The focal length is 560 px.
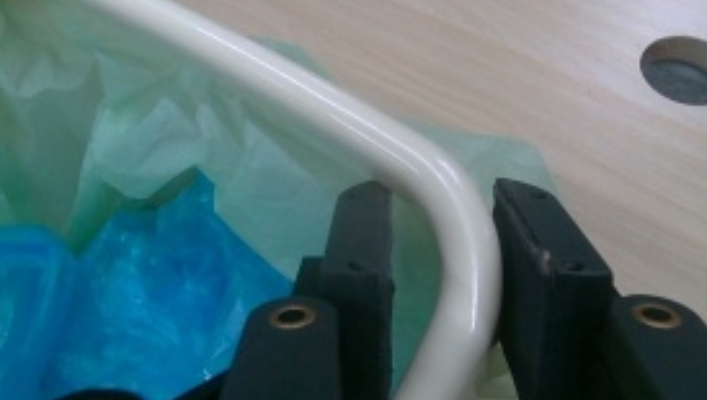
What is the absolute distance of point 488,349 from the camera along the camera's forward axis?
0.281 feet

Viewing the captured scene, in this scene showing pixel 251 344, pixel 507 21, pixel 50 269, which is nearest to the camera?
pixel 251 344

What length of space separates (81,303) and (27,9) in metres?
0.075

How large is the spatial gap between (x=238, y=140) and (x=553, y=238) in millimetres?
69

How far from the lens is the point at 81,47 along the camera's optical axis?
0.454 feet

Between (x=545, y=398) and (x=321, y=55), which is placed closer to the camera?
(x=545, y=398)

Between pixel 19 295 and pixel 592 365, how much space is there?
135 mm

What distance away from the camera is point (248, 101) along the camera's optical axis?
116 mm

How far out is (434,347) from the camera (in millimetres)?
84

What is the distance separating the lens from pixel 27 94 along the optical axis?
0.468 ft

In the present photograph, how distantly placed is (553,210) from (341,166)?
38 millimetres

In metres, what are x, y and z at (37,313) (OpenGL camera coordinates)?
(-0.079, -0.028, -0.146)

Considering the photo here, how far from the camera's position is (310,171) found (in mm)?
109

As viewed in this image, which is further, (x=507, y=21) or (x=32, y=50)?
(x=507, y=21)

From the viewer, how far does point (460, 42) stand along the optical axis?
1.050 ft

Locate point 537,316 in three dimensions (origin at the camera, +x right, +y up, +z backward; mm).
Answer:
(25, -15, -74)

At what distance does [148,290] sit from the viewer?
148 millimetres

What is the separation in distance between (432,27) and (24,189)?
0.784ft

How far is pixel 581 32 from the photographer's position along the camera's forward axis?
0.313m

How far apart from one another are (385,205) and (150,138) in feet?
0.227

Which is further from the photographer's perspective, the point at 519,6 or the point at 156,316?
the point at 519,6

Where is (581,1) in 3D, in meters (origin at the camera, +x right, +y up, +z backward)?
(0.137, 0.119, -0.325)

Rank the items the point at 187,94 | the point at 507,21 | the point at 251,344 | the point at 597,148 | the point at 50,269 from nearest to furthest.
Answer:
the point at 251,344, the point at 187,94, the point at 50,269, the point at 597,148, the point at 507,21
